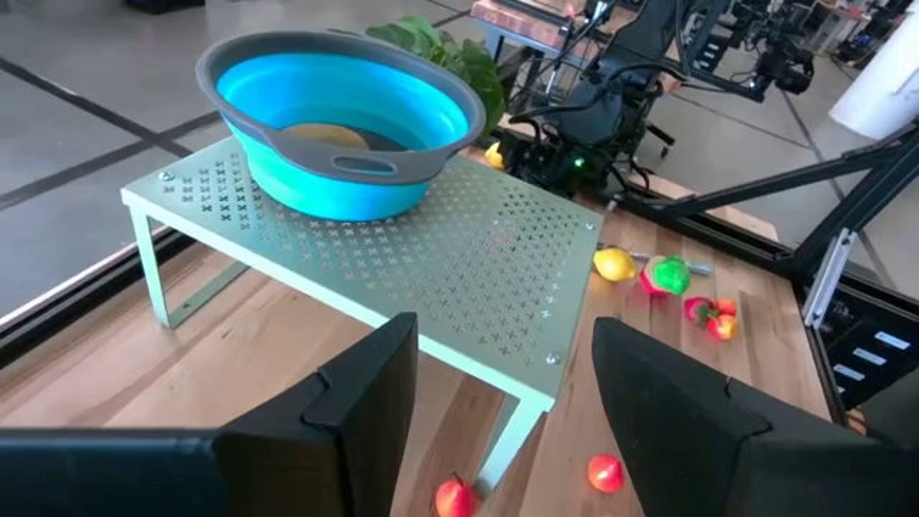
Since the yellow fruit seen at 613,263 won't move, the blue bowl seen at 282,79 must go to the right in the image to meet it.
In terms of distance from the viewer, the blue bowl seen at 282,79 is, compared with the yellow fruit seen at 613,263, closer.
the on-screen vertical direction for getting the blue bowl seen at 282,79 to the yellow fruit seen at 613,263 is down
